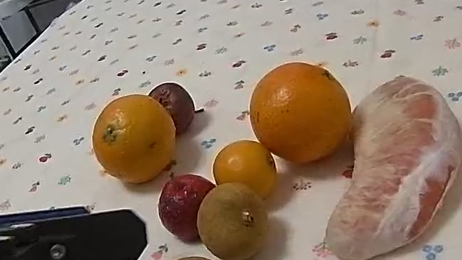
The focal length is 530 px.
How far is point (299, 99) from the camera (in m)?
0.199
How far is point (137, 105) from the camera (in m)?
0.237
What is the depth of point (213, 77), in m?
0.305
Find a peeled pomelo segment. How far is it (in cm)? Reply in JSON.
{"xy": [406, 131], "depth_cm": 18.3}
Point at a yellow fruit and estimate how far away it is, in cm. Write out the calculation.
Location: (240, 163)
Edge pixels: (217, 156), (276, 174)
Apparent size = sqrt((276 - 217)^2 + (174 - 156)^2) = 62 px
True size: about 2.4 cm
Distance = focal length * true size / apparent size = 530 * 2.4 / 62 = 20.5 cm
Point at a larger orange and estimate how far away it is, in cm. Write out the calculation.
Location: (299, 108)
Edge pixels: (264, 76), (336, 148)
Apparent size = sqrt((336 - 264)^2 + (148 - 76)^2) = 102 px
True size: about 4.0 cm
Distance = focal length * true size / apparent size = 530 * 4.0 / 102 = 20.8 cm
